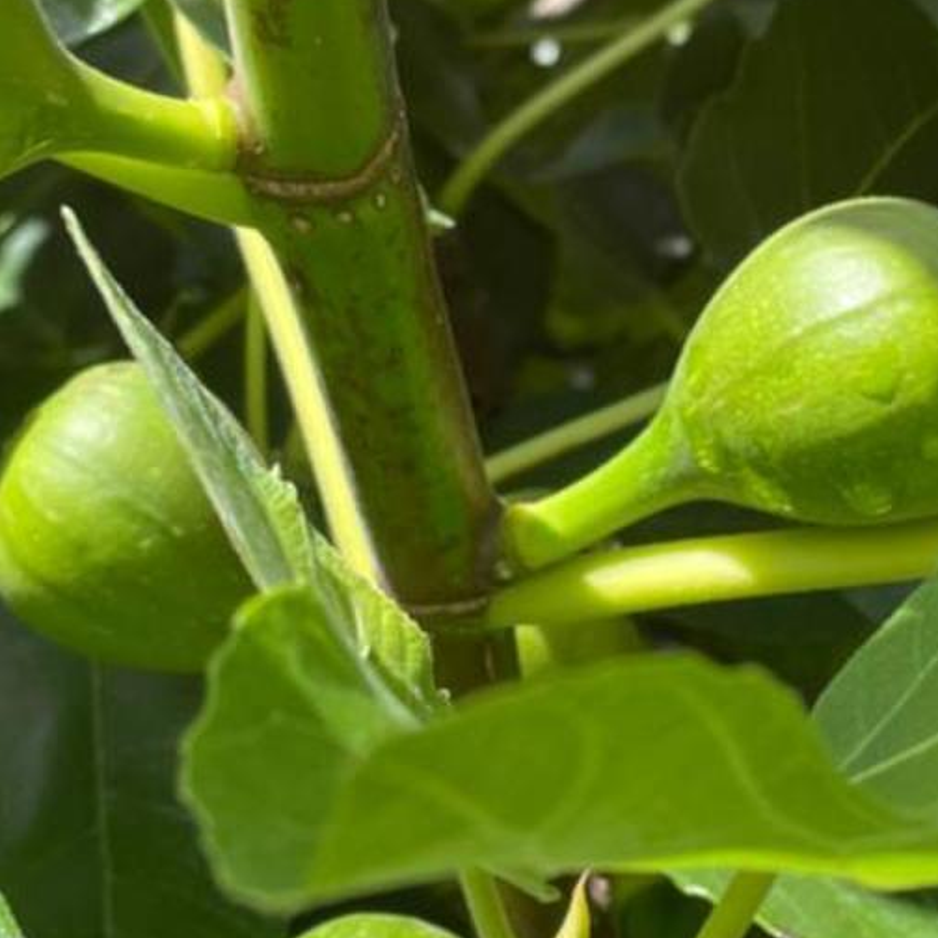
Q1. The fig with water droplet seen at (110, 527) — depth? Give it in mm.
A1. 468 millimetres.

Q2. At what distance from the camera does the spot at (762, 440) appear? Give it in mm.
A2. 431 millimetres.

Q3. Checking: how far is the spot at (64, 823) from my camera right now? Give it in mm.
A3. 577 millimetres.

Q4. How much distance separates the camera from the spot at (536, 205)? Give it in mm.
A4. 712 millimetres.

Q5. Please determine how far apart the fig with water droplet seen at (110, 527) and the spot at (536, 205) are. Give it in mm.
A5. 250 millimetres.

